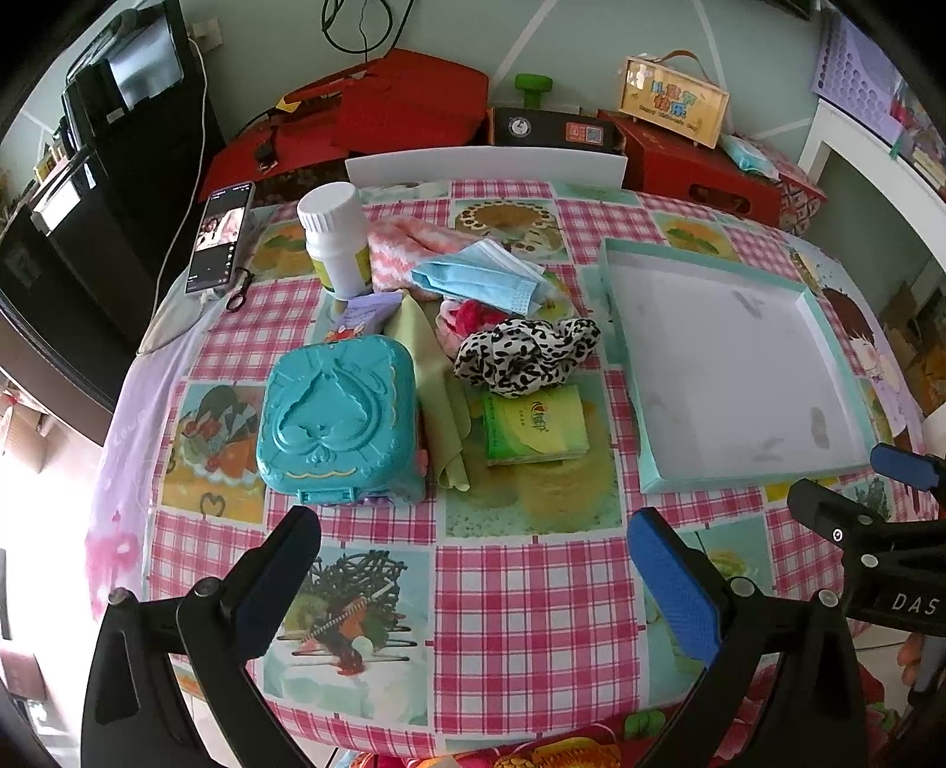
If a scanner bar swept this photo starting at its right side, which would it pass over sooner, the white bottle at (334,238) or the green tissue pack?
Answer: the green tissue pack
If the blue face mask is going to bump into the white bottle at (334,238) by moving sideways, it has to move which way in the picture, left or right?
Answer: left
